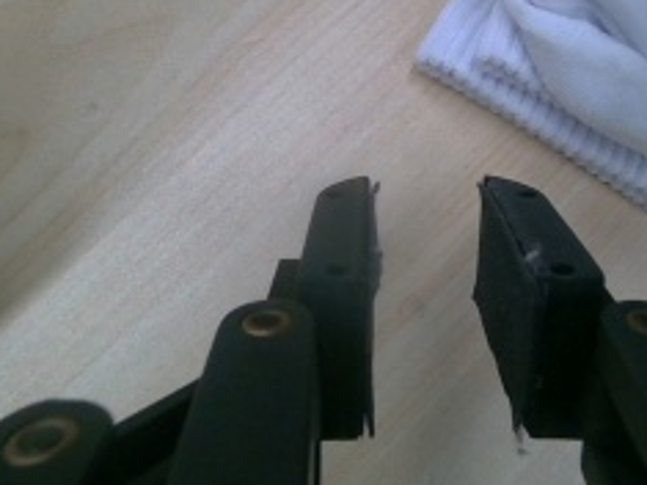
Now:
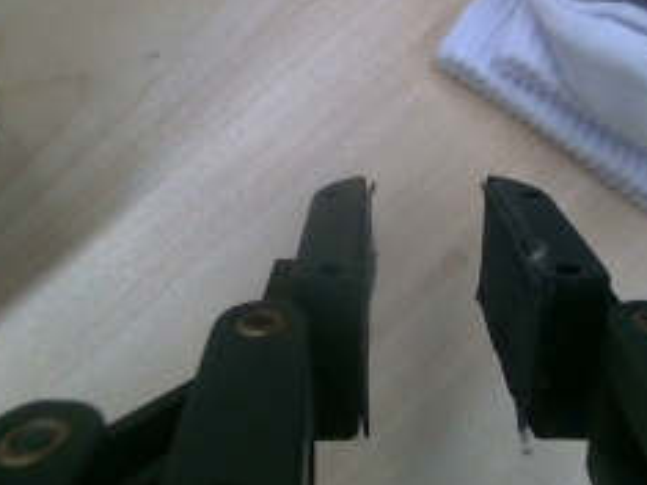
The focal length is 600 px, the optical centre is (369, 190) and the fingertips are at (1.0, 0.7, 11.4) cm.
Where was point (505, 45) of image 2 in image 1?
[483, 45]
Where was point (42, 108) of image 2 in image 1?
out of view
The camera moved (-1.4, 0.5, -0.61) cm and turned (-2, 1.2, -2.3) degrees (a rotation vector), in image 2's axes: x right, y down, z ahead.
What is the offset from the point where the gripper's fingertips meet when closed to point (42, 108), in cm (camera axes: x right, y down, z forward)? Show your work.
In image 1: out of view, so can't triangulate
Depth: about 13.1 cm
Right of the camera = (x - centre x) * depth / focal length = (42 - 369) * 13.1 / 600 = -7.1 cm
Down from the camera = (y - centre y) * depth / focal length = (108 - 190) * 13.1 / 600 = -1.8 cm
From the fingertips = (right, down, depth) - fingertips = (-7.1, -1.8, 13.1) - (1.0, 0.7, 11.4) = (-8.1, -2.5, 1.7) cm
Would the fingertips close on that exact spot? no
